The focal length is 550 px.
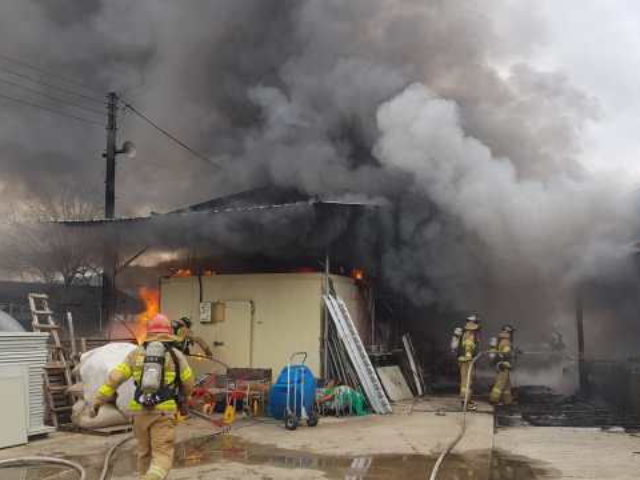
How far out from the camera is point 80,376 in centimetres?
791

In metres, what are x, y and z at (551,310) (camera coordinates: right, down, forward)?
(7.17, 2.17, 17.08)

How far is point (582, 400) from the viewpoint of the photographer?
1162 centimetres

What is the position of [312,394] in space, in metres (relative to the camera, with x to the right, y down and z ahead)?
(-0.12, 2.44, 8.72)

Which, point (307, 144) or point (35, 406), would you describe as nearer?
point (35, 406)

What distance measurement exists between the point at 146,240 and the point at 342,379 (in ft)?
16.9

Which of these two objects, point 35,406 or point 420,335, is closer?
point 35,406

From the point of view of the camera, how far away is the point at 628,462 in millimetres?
6119

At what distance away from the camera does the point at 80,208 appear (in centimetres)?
2488

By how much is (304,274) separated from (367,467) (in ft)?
17.0

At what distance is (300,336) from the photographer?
10.6 m

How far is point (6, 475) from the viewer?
18.3ft

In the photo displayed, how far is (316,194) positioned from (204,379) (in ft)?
15.6

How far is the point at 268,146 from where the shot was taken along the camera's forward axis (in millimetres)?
12213

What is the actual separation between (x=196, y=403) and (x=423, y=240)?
6.06 meters

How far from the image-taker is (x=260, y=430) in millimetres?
8129

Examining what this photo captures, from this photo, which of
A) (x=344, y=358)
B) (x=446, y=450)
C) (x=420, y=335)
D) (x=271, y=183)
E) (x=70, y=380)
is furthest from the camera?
(x=420, y=335)

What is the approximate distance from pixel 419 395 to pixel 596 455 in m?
6.40

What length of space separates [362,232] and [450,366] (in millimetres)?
5855

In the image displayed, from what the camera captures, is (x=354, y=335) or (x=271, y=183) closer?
(x=354, y=335)

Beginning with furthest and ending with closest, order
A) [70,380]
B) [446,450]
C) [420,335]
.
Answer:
[420,335] → [70,380] → [446,450]

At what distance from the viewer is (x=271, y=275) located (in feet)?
35.8

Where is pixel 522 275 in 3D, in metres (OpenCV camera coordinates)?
(4.55, 0.79, 12.41)
